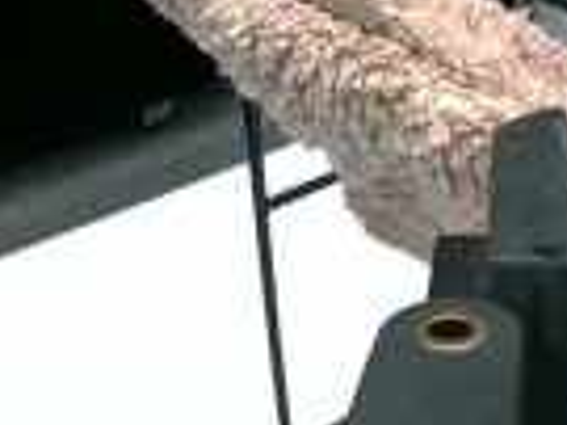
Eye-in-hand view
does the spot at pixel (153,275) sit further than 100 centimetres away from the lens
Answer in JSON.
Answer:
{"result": false}
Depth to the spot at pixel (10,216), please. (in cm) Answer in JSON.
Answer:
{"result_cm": 169.9}
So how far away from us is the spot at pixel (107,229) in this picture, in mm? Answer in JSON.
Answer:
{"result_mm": 597}
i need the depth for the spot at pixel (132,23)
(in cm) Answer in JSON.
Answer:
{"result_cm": 168.0}
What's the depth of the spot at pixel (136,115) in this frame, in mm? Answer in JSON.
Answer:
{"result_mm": 1799}
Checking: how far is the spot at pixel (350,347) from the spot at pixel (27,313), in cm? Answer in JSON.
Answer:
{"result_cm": 17.6}
